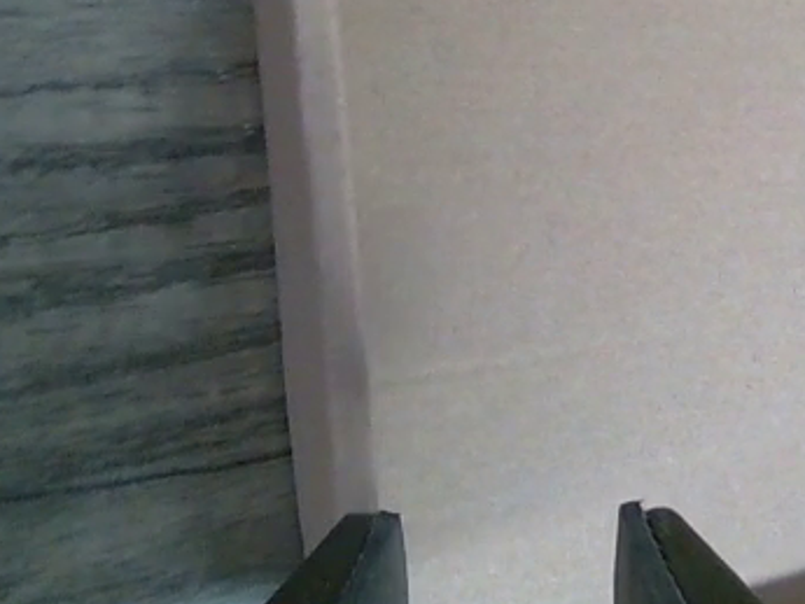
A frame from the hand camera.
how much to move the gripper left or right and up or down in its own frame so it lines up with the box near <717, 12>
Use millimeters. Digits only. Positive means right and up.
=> [40, 36]
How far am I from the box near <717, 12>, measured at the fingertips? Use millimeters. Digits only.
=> 117
